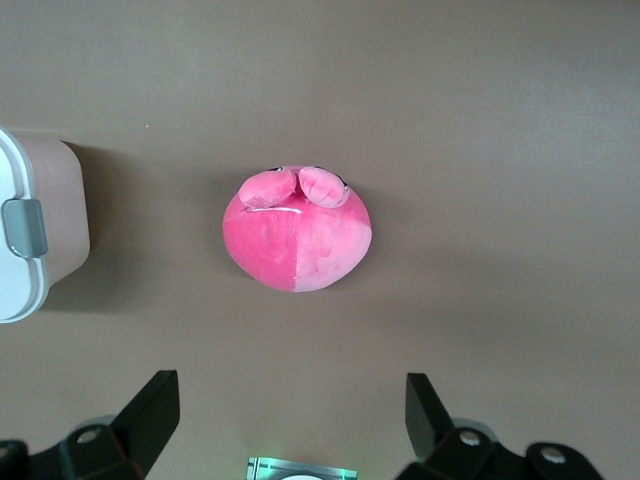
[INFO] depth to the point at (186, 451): 678 mm
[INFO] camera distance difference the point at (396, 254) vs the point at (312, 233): 141 mm
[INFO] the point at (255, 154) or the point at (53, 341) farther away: the point at (53, 341)
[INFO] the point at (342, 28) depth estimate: 497 mm
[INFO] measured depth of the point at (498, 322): 603 mm
